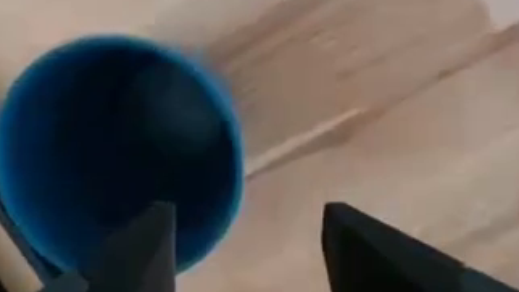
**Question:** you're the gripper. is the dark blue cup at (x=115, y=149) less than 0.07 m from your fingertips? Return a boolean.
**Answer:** false

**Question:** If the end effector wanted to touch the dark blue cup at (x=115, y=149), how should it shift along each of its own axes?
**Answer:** left by 0.057 m, down by 0.036 m, forward by 0.141 m

